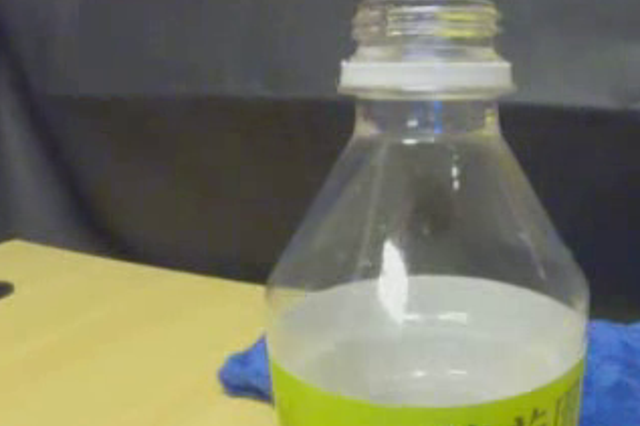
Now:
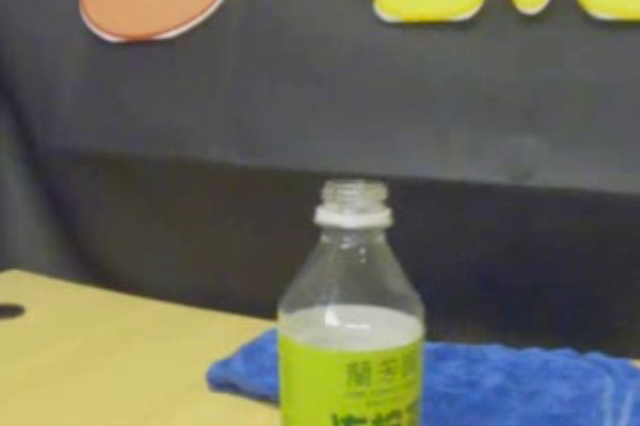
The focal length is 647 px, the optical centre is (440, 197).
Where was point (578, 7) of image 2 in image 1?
out of view
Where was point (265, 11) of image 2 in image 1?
out of view
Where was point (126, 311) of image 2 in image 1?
[133, 285]
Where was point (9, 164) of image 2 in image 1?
[8, 120]
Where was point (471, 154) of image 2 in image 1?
[563, 72]
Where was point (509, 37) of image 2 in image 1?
out of view
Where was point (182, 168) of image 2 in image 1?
[197, 109]
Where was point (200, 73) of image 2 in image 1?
out of view
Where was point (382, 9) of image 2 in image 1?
out of view
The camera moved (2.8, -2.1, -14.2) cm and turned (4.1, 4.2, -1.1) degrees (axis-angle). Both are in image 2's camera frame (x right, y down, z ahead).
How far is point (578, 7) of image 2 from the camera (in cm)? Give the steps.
Match in image 1: out of view, so can't triangulate
Estimated depth ~ 57.0 cm
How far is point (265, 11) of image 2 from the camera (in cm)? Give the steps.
Match in image 1: out of view, so can't triangulate
Estimated depth ~ 67.9 cm
